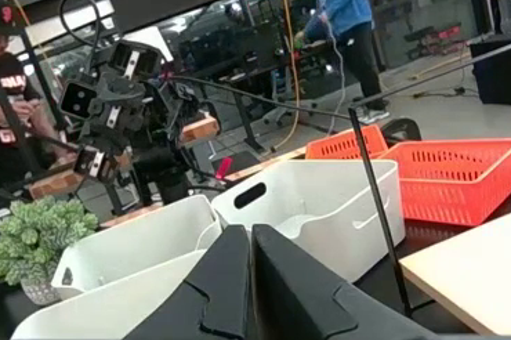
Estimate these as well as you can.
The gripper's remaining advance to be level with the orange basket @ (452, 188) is 33.5 centimetres.
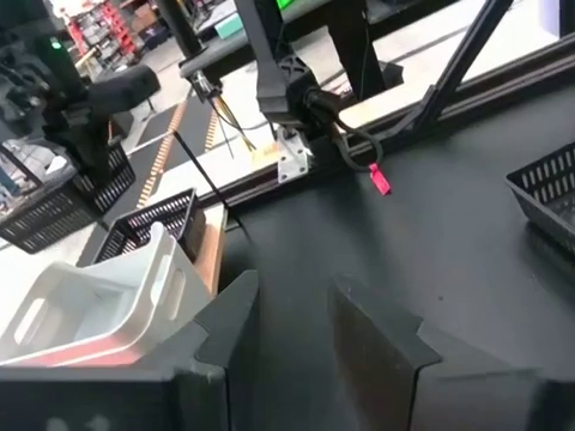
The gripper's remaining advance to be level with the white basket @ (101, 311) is 31.4 centimetres.
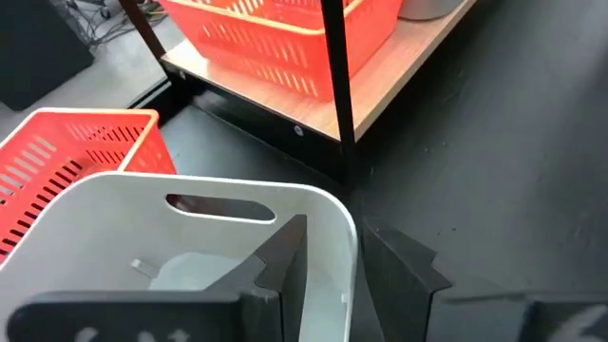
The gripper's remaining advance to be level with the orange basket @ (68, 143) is 13.9 centimetres.
